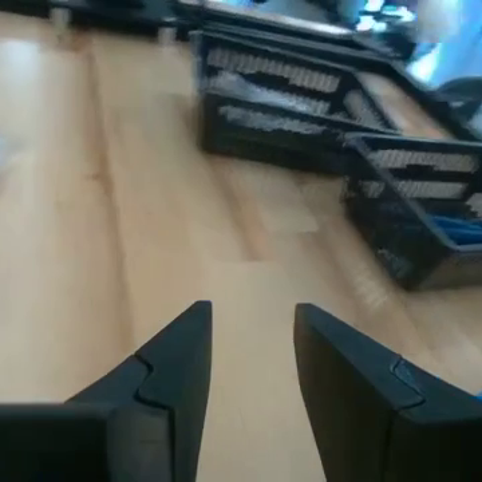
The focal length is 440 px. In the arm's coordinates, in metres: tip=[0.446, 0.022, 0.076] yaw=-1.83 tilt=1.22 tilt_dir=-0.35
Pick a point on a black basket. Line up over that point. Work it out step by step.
Black basket: pixel (419, 182)
Where the gripper would land: (193, 459)
Gap right in the picture: about 0.163 m
Gap up in the picture: about 0.216 m
Picture right, in the arm's axes = (cos(yaw), sin(yaw)) = (cos(-1.83), sin(-1.83)) = (-0.256, -0.967)
Picture up, in the arm's axes = (-sin(yaw), cos(yaw)) = (0.967, -0.256)
Move = gap right * picture right + gap up * picture up = 0.163 * (-0.256, -0.967) + 0.216 * (0.967, -0.256) = (0.167, -0.213) m
New position = tip + move = (0.446, 0.022) + (0.167, -0.213) = (0.613, -0.191) m
Length of the move = sqrt(0.167^2 + (-0.213)^2) = 0.271 m
Already lined up (within 0.02 m)? 0.271 >= 0.02, so no
